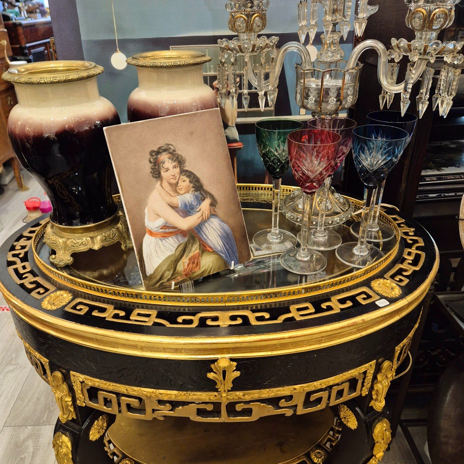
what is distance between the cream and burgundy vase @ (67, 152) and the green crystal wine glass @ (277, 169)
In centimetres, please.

Approximately 29.1 cm.

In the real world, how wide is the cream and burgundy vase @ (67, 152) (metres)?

Approximately 0.138 m.

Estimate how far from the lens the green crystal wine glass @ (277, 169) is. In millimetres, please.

Approximately 933 mm.

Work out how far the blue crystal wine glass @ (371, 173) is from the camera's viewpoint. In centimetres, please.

Approximately 88.6 cm.

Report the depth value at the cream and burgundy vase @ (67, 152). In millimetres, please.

Approximately 840 mm.

